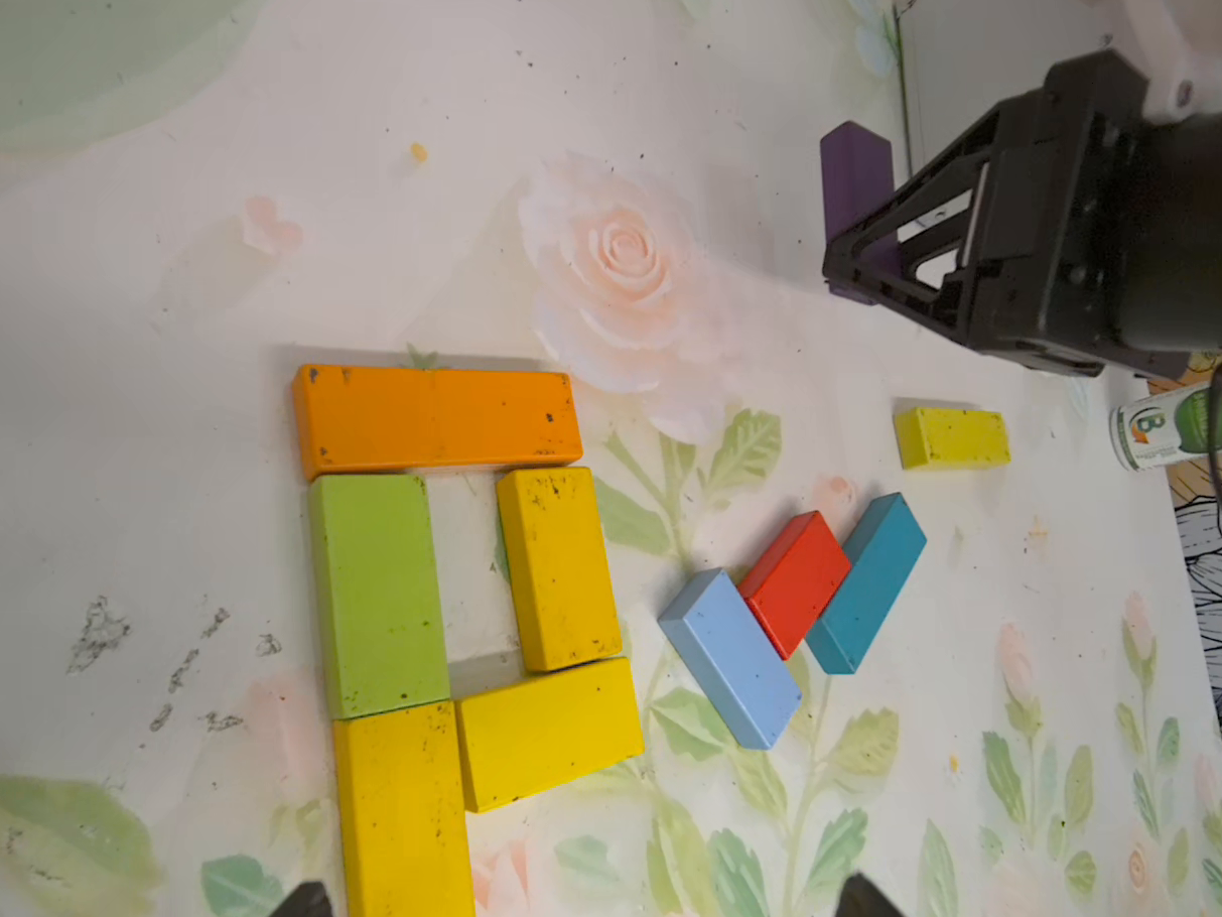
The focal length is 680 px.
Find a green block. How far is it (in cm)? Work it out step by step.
Position in the image: (379, 595)
Edges: (319, 599), (438, 587)
Size in the image = sqrt((438 - 319)^2 + (599 - 587)^2) = 120 px
Physical size: about 3.1 cm
Depth = focal length * physical size / size in the image = 680 * 3.1 / 120 = 17.6 cm
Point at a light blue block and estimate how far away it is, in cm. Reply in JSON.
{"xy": [729, 657], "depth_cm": 24.7}
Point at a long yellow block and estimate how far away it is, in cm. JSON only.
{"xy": [412, 907], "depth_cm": 17.3}
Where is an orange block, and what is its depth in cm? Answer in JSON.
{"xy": [437, 418], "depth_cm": 20.1}
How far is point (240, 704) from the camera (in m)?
0.172
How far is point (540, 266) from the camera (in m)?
0.250
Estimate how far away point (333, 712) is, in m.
0.176
